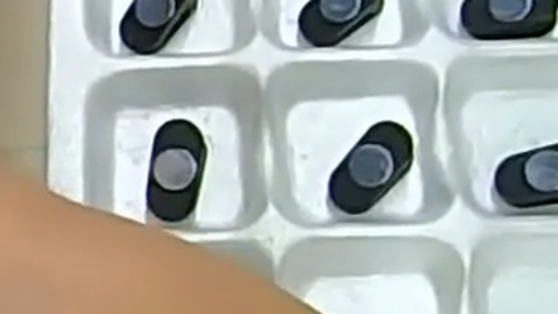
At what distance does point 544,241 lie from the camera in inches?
10.32

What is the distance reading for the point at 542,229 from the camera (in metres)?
0.26

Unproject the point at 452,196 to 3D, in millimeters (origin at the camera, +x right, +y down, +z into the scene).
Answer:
(39, 9, 263)

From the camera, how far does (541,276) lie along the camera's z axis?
0.27 metres

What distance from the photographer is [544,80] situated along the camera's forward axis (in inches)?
11.13

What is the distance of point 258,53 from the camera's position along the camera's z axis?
0.891ft

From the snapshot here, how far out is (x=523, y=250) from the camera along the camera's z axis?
26.3 cm

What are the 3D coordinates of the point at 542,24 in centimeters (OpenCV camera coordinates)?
(6.4, -3.2, 28.3)

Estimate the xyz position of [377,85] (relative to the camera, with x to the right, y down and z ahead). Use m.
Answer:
(0.023, -0.017, 0.277)

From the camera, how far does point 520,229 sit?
0.26 meters

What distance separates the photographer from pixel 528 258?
264 mm

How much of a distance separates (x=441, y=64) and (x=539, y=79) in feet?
0.09

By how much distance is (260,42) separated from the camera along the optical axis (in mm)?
273
